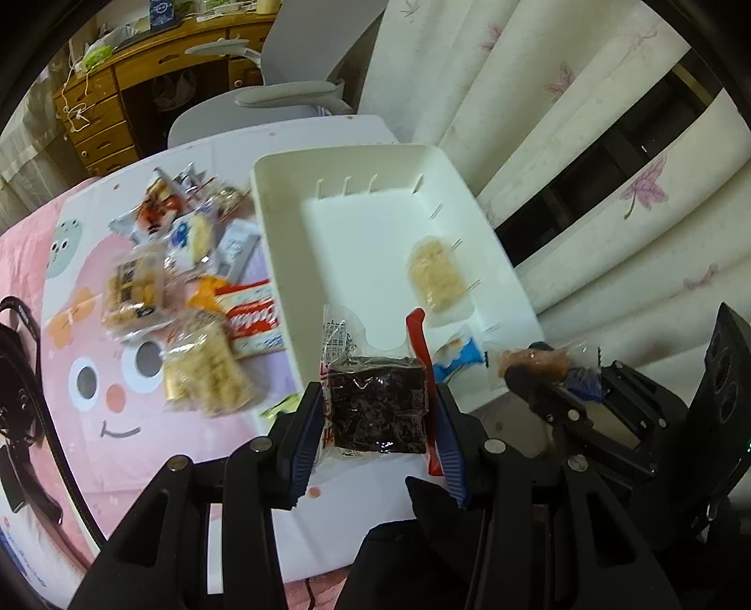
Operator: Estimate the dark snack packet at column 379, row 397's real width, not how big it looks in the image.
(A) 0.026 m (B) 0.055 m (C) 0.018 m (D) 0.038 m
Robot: D
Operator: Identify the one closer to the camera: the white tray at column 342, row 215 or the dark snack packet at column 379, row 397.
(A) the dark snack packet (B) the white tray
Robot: A
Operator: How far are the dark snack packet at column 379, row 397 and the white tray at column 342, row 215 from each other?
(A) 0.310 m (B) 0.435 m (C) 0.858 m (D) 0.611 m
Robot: A
